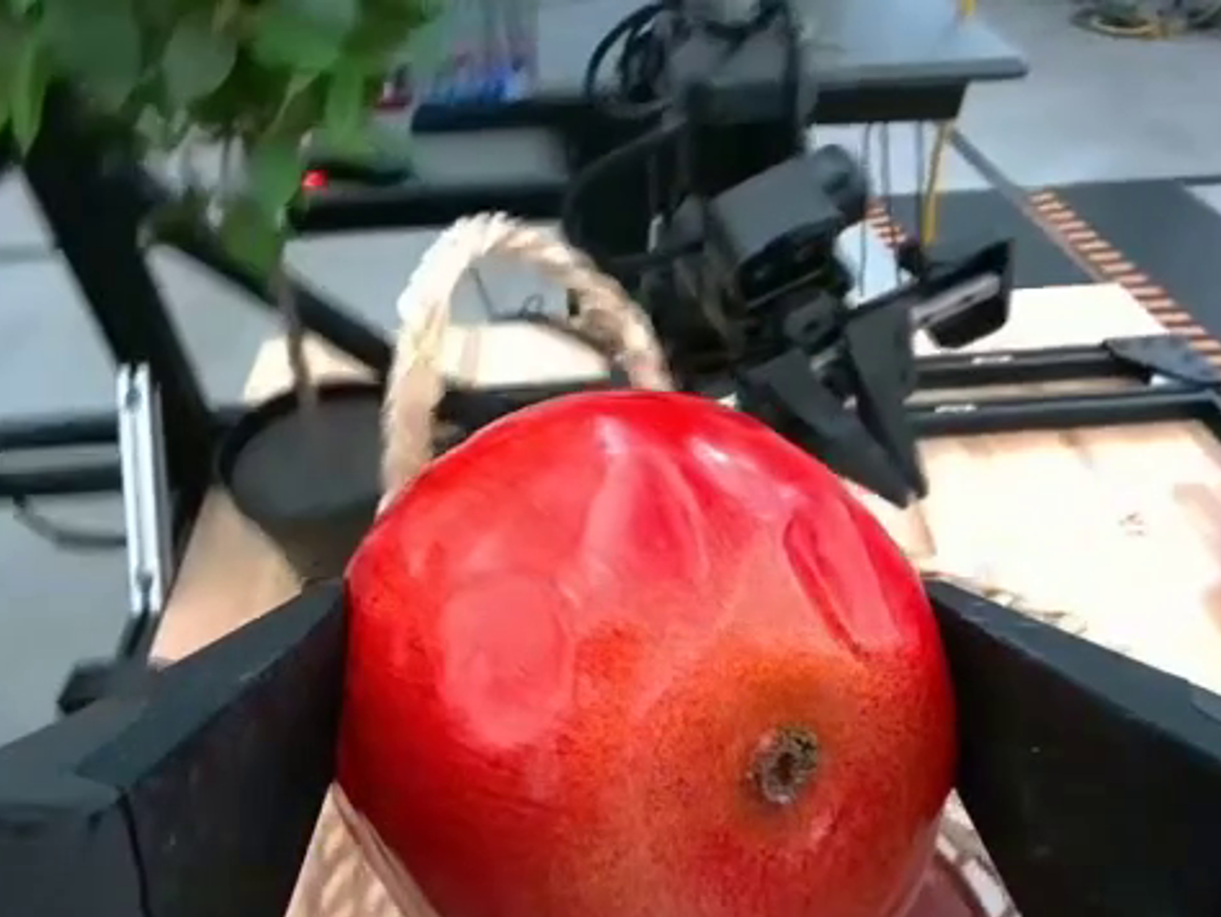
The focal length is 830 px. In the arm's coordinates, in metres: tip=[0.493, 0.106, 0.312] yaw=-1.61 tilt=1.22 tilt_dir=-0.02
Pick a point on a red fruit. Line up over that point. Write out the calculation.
Red fruit: at (645, 673)
Going straight down, the gripper lands at: (645, 608)
Error right in the image ≈ -0.002 m
Error up in the image ≈ -0.024 m
Image right, in the arm's axes = (cos(yaw), sin(yaw)) = (cos(-1.61), sin(-1.61)) = (-0.039, -0.999)
Image up, in the arm's axes = (-sin(yaw), cos(yaw)) = (0.999, -0.039)
Move = error right · image right + error up · image up = -0.002 · (-0.039, -0.999) + (-0.024) · (0.999, -0.039) = (-0.024, 0.003) m
Goal = tip + move = (0.493, 0.106) + (-0.024, 0.003) = (0.469, 0.109) m
Distance to move = √((-0.024)² + 0.003²) = 0.024 m
Lined up already (within 0.02 m)? 0.024 ≥ 0.02, so no
